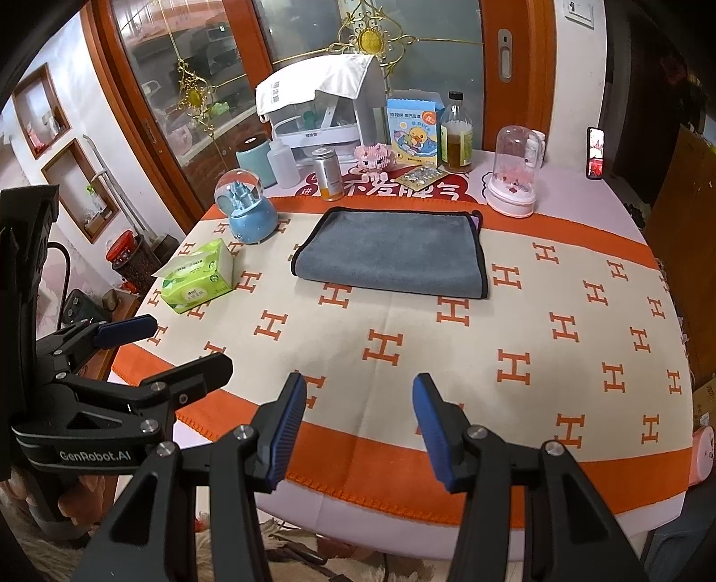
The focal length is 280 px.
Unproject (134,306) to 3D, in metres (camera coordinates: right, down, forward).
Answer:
(-1.287, -0.011, 1.183)

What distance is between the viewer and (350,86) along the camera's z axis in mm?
461

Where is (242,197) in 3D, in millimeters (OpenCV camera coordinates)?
(-226, -216, 469)

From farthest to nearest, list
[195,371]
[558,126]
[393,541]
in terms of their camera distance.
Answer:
[558,126], [393,541], [195,371]

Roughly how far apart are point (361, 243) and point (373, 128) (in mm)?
416

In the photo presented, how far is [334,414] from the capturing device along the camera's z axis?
0.316 m

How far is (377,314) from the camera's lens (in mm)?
387

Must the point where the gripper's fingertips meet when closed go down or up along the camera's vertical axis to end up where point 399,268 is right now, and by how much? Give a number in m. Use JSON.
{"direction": "up", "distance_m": 0.096}

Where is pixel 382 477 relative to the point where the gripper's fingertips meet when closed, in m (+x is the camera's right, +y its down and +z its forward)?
(0.025, 0.152, 0.135)

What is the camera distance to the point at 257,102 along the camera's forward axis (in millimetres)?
527

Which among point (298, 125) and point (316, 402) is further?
point (298, 125)

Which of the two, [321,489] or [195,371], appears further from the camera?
[321,489]

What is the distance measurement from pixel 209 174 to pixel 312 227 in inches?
46.59

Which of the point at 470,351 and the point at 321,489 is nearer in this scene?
the point at 321,489

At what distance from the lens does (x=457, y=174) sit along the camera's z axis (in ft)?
1.866

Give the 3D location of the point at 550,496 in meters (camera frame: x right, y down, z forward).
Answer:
(0.053, 0.052, 0.048)

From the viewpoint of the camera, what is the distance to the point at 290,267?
1.547ft

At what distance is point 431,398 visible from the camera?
0.104 meters

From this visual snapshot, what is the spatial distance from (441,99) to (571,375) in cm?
59.7

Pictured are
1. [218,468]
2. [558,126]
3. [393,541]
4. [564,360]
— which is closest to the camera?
[218,468]

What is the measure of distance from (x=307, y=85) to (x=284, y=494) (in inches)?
30.14

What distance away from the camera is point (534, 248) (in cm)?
40.7

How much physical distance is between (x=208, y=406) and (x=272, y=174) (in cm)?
58.5

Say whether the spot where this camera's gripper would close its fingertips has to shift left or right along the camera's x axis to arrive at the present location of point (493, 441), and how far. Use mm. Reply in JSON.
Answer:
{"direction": "right", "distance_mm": 43}

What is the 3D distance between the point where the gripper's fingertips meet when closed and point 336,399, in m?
0.214

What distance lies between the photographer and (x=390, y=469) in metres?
0.268

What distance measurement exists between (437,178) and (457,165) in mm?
65
